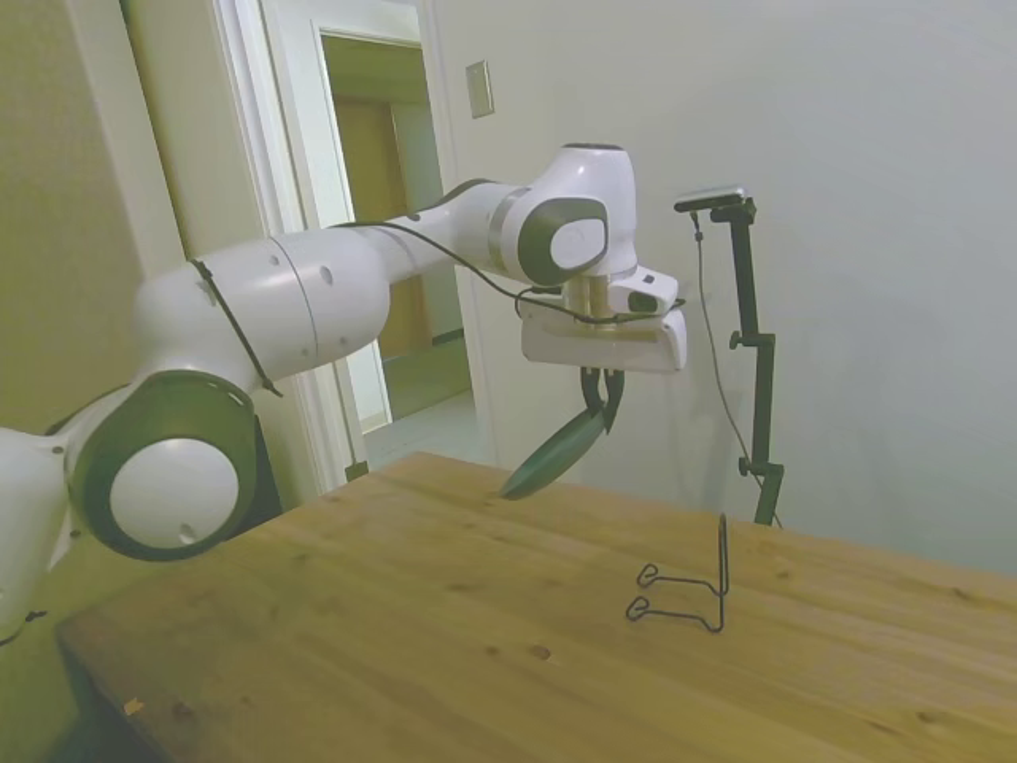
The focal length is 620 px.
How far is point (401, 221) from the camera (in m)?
0.62
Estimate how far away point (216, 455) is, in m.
0.39
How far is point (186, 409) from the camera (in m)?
0.39
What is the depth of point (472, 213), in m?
0.64
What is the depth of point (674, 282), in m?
0.70
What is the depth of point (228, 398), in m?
0.41
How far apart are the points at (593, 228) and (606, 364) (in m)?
0.19
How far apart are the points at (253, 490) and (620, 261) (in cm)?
43.4
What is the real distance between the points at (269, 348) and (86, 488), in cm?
14.2
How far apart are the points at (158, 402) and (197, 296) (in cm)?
8.1
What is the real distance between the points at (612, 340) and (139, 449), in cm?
50.0
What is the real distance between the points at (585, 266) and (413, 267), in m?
0.17
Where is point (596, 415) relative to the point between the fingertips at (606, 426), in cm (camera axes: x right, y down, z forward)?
-1.4, -1.5, -1.5
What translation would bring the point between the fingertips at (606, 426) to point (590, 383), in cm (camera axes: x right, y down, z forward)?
-2.5, -5.6, -3.4
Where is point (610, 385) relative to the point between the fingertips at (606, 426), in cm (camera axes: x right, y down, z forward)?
-0.1, -5.4, -4.5
